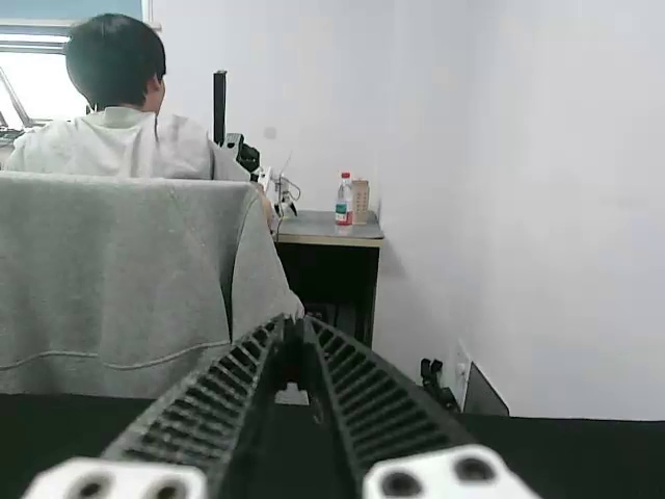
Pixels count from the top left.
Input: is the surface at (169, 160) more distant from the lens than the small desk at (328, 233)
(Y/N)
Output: N.
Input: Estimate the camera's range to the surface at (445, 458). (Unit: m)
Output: 0.077 m.
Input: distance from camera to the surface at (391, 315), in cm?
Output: 205.3 cm.
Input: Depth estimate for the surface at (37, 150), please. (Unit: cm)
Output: 104.2 cm.
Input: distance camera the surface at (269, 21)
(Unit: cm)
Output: 204.1 cm.
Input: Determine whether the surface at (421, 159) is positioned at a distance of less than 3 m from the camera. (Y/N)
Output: Y.
